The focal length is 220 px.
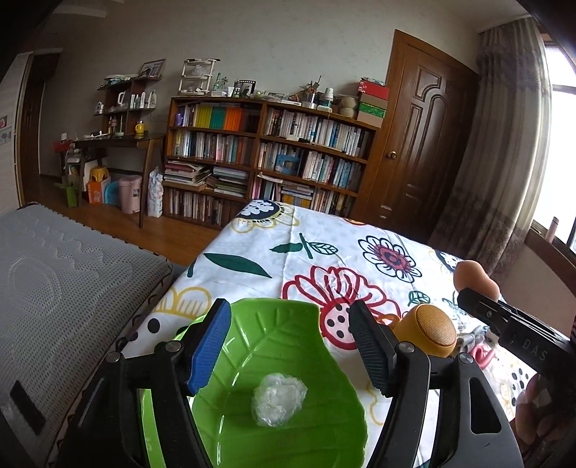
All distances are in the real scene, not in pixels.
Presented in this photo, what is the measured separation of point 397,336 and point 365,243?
29.8 centimetres

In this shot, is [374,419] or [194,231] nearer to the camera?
[374,419]

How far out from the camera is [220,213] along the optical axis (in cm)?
177.0

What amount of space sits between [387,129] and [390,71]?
20.14 inches

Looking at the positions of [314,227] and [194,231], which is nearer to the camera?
[314,227]

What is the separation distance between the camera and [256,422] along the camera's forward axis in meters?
0.144

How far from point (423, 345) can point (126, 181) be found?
7.358 feet

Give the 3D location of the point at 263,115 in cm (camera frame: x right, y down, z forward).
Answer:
(-17.6, -89.3, 135.4)

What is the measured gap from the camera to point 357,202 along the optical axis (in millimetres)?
1590

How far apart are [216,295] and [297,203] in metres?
1.461

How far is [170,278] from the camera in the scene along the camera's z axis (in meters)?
0.753

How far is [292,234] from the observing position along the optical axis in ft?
1.440

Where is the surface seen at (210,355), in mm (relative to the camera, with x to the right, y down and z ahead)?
(-33, 46, 79)

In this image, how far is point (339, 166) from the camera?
151.8cm

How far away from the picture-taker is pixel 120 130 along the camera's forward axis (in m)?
1.487

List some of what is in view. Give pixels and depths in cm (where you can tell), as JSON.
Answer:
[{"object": "grey mattress", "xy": [54, 288]}, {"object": "green leaf-shaped plate", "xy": [288, 346], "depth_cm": 22.0}, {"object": "clear-wrapped white soft ball", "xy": [279, 399]}]

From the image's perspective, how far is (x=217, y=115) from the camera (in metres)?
1.443

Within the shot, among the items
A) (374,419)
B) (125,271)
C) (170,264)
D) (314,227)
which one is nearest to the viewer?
(374,419)
